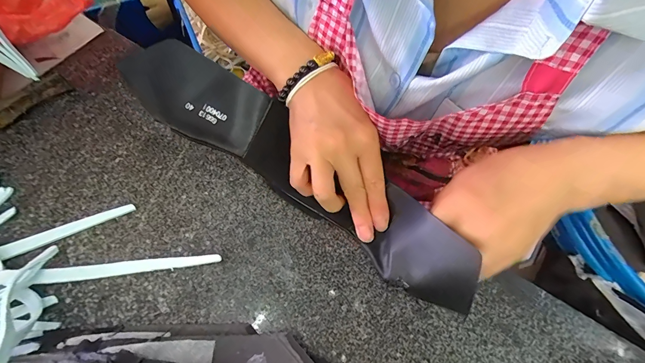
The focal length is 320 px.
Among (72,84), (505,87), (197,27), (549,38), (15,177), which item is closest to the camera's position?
(549,38)

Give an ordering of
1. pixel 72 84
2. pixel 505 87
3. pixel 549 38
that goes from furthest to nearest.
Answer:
pixel 72 84, pixel 505 87, pixel 549 38

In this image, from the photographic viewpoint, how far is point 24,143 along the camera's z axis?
31.2cm

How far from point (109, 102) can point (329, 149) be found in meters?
0.251

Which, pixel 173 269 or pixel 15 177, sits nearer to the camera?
pixel 173 269

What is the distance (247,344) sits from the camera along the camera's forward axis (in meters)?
0.238

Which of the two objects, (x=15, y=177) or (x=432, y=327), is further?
(x=15, y=177)

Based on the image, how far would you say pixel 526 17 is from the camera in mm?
199

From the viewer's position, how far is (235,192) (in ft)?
0.990

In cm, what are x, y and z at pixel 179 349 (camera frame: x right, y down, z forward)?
(-10.3, 12.1, 22.9)

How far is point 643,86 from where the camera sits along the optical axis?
209 millimetres

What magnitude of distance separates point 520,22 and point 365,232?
0.187 meters

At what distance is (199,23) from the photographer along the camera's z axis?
3.841 ft

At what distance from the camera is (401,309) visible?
26.6 centimetres

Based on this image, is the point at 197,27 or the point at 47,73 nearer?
the point at 47,73

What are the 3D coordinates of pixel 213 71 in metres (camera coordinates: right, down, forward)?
(-0.101, -0.102, 0.295)

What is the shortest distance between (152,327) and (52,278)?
9.1cm

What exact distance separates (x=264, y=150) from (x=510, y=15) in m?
0.209

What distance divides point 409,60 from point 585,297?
0.393 m

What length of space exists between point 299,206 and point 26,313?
23.1 centimetres

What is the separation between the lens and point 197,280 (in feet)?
0.877

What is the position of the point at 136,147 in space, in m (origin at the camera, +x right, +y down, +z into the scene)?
(-0.186, -0.034, 0.316)

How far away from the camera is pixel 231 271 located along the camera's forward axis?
10.72 inches
